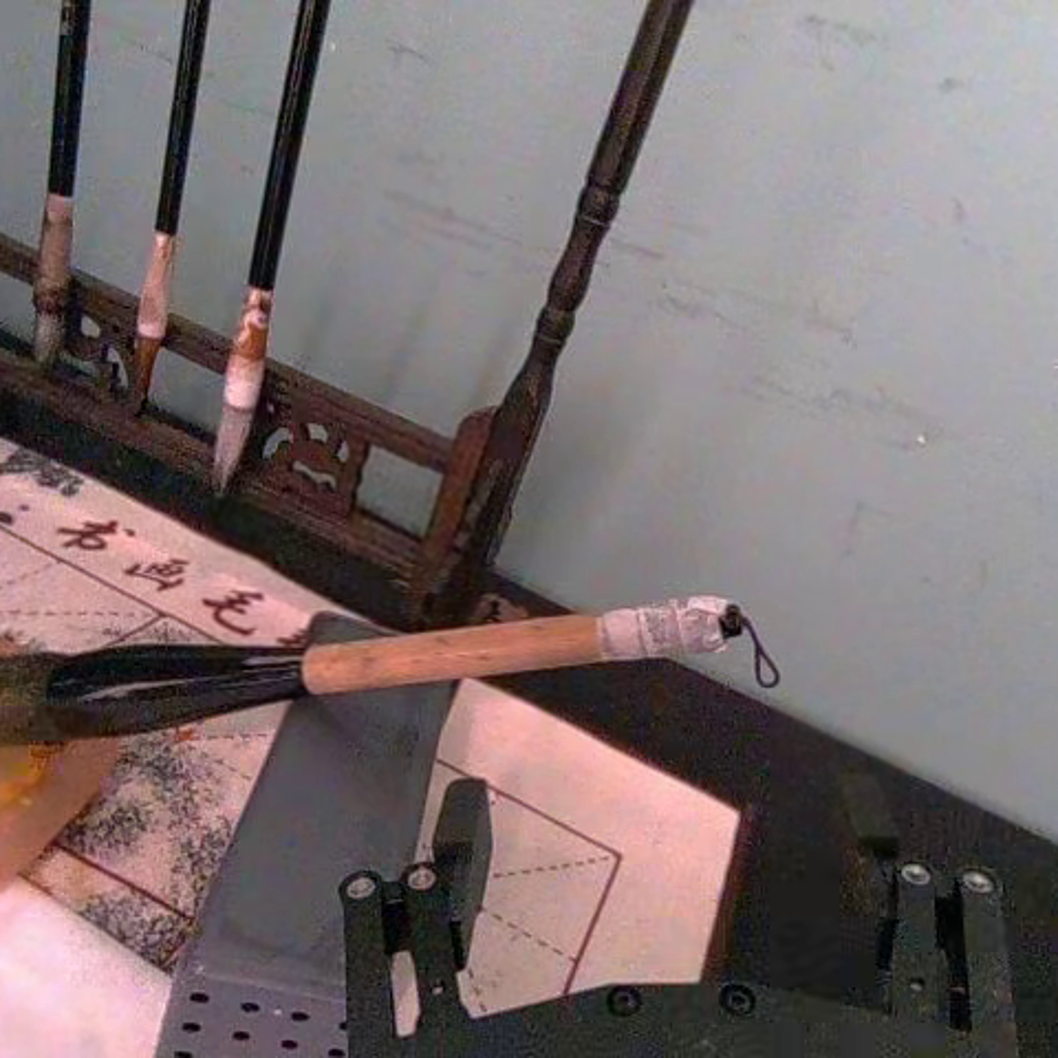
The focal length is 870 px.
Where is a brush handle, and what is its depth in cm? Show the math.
Position in the image: (679, 627)
Edges: (303, 669), (722, 622)
Apparent size = sqrt((722 - 303)^2 + (669 - 622)^2) = 422 px
Physical size ≈ 11.2 cm
Distance = focal length * physical size / apparent size = 870 * 11.2 / 422 = 23.1 cm
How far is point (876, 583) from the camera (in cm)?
41.2
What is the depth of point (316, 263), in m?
0.435
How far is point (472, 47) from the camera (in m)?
0.377
